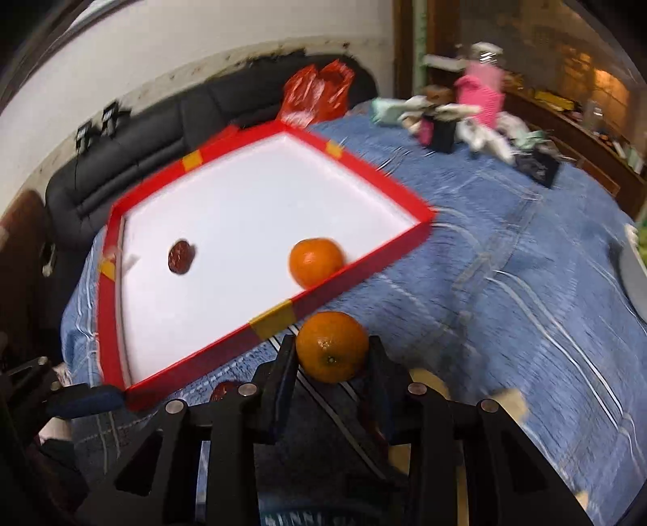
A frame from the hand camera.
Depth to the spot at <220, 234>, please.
Depth: 200 mm.

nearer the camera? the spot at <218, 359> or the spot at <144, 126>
The spot at <218, 359>, it seems.

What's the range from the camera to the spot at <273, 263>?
It's about 177 mm away.

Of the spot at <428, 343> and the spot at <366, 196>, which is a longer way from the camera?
the spot at <366, 196>

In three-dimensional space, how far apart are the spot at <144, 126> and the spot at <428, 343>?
Best guess: 1200 mm.

